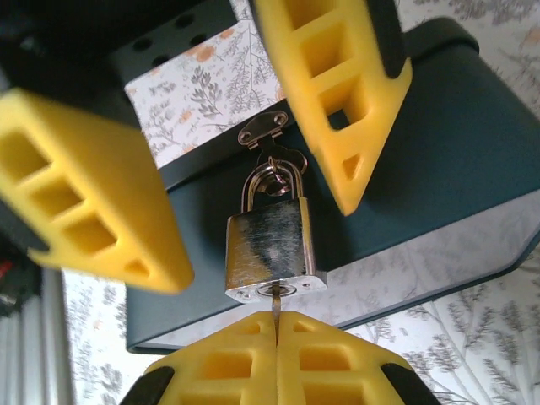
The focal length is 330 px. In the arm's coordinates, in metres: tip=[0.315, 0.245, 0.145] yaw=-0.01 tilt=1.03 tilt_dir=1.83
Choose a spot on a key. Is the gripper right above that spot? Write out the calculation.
Key: pixel (276, 303)
Spot straight below the gripper: (364, 361)
Offset right in the picture ~ 0.001 m
Offset up in the picture ~ 0.006 m
Picture right, in the arm's axes = (cos(yaw), sin(yaw)) = (cos(-0.01), sin(-0.01)) = (1.000, -0.010)
Picture up, in the arm's axes = (-sin(yaw), cos(yaw)) = (0.010, 1.000)
Move = offset right * picture right + offset up * picture up = 0.001 * (1.000, -0.010) + 0.006 * (0.010, 1.000) = (0.001, 0.006) m
Goal = tip + move = (0.315, 0.245) + (0.001, 0.006) = (0.316, 0.251) m
Length of the move = sqrt(0.001**2 + 0.006**2) = 0.006 m
Lined up (within 0.02 m)? 0.006 < 0.02, so yes
